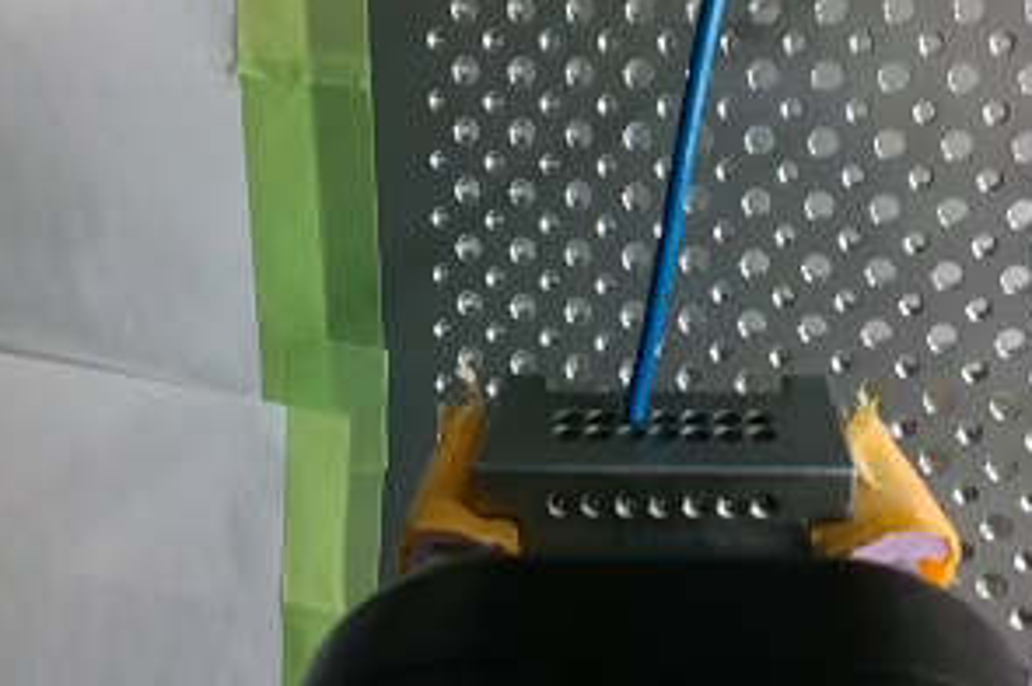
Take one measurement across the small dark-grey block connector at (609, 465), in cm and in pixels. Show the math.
Physical span ≈ 4.0 cm
Edge pixels: (477, 465), (851, 465)
Span in the image = 851 - 477 = 374 px
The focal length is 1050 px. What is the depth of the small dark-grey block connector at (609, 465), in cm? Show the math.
Depth = focal length × physical span / span in the image = 1050 × 4.0 / 374 = 11.2 cm
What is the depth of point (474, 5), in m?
0.35
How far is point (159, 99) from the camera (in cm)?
38.4
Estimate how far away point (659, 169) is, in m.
0.34
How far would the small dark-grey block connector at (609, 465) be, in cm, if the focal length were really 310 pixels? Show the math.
Depth = focal length × physical span / span in the image = 310 × 4.0 / 374 = 3.3 cm
